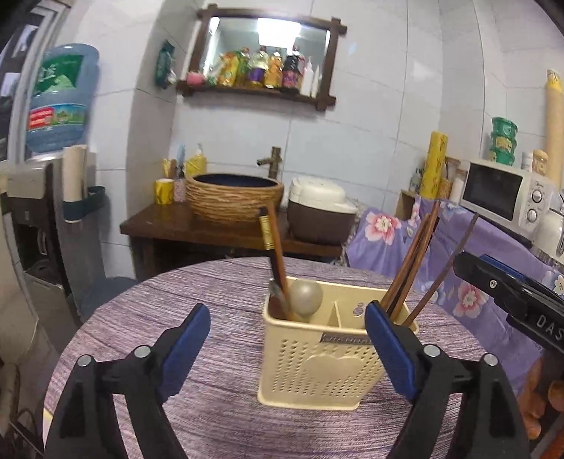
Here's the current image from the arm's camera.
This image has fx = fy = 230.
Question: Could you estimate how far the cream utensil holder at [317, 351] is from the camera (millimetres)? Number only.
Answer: 176

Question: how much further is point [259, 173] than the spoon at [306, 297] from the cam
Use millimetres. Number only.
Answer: 879

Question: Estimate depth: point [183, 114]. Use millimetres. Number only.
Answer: 967

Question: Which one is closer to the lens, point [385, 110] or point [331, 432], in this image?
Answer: point [331, 432]

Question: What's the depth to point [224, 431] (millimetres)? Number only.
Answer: 174

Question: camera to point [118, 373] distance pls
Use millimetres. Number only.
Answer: 52

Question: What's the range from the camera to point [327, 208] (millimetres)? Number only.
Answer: 674

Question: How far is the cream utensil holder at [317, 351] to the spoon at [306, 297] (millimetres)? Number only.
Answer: 63

